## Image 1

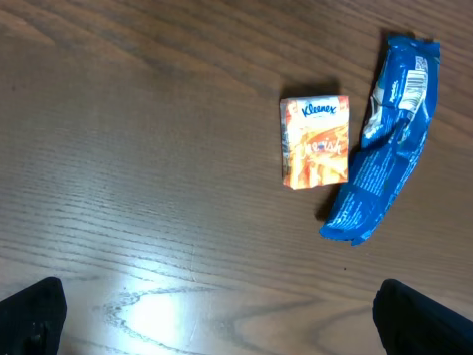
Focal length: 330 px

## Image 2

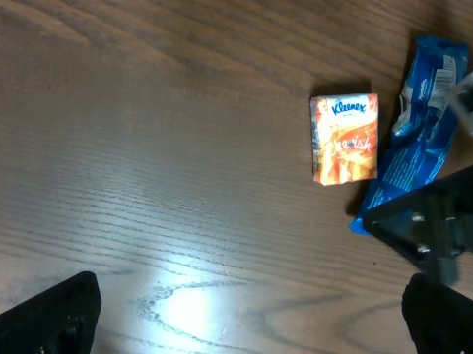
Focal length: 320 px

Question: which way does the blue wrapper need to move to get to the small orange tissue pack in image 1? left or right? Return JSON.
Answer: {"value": "left"}

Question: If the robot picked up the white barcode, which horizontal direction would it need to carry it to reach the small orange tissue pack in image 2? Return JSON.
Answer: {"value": "left"}

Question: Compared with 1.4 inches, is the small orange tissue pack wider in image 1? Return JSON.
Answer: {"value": true}

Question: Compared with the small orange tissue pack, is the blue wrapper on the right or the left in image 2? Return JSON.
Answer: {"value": "right"}

